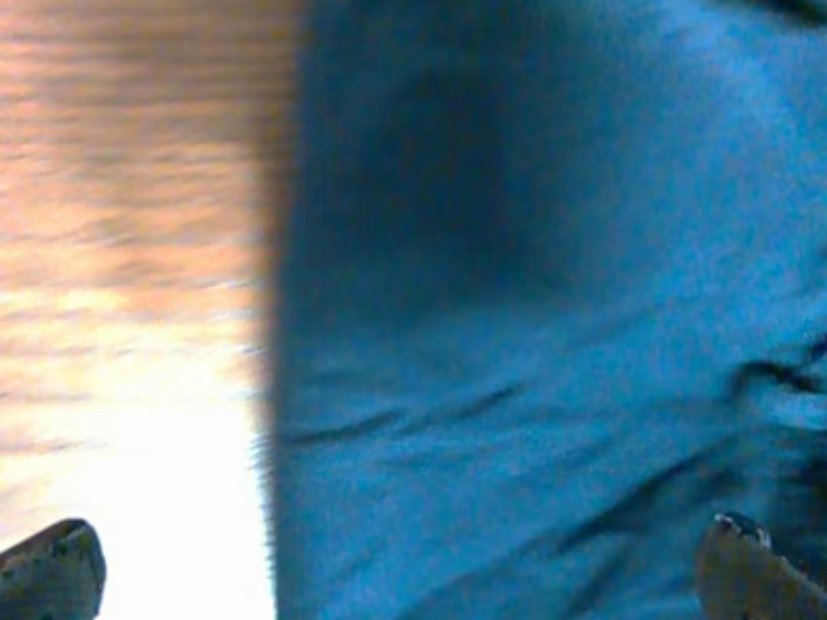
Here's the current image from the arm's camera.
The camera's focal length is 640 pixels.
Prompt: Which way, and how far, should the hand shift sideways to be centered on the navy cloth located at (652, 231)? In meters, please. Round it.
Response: 0.09 m right

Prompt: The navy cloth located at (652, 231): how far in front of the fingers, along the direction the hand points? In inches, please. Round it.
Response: About 6 in

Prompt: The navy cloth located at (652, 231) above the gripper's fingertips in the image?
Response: Yes

